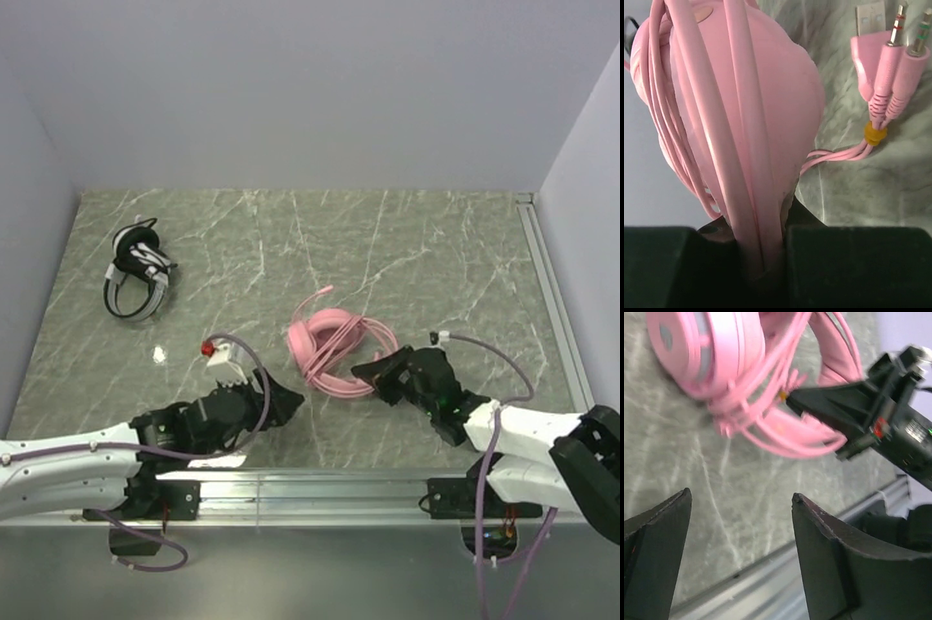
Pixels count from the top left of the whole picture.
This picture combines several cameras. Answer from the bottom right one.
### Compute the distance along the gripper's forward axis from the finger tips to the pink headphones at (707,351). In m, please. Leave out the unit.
0.082

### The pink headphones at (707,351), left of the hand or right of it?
left

